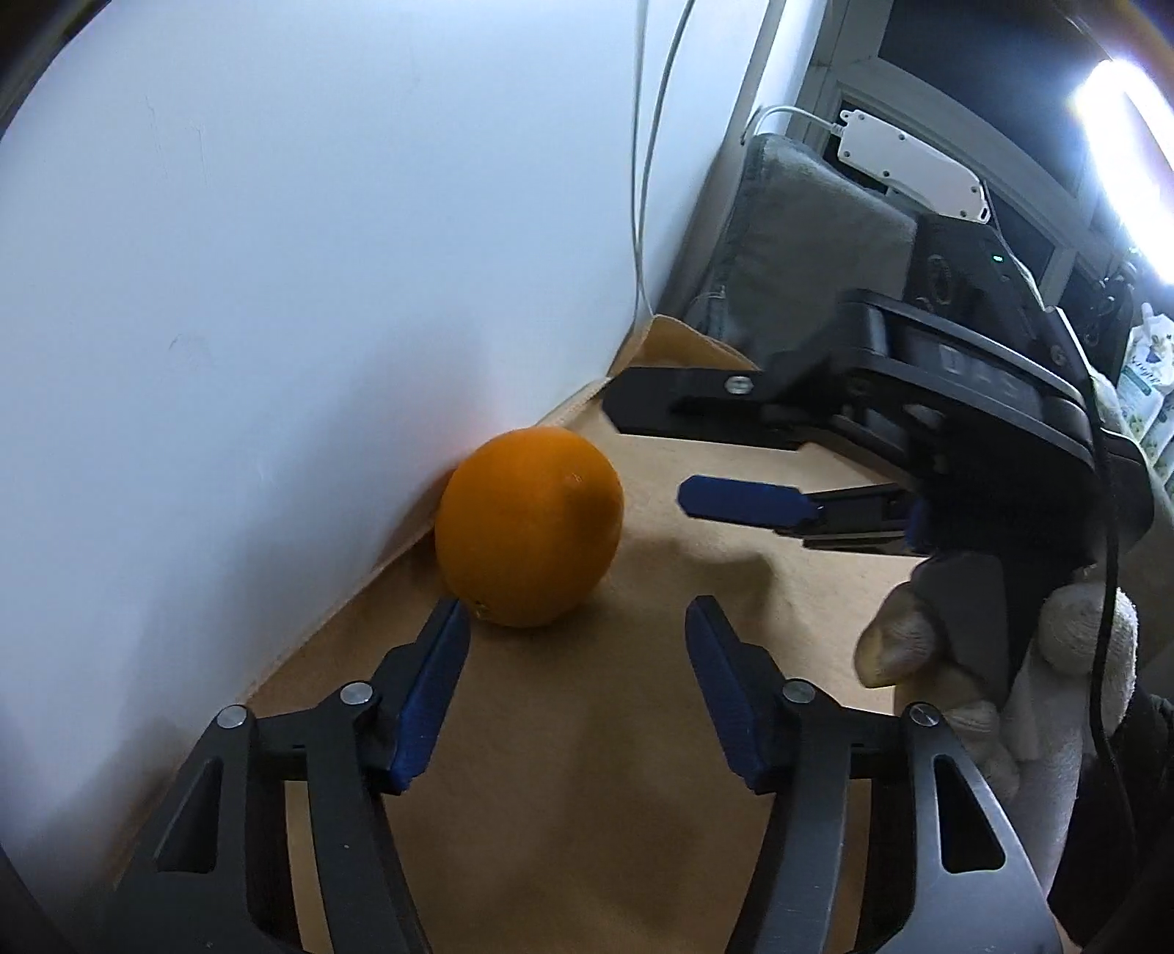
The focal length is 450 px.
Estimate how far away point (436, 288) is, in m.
0.10
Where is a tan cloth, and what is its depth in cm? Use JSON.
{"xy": [577, 809], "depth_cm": 11.2}
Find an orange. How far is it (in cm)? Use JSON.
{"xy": [532, 514], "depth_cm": 13.2}
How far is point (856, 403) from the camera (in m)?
0.08
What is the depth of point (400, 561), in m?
0.15
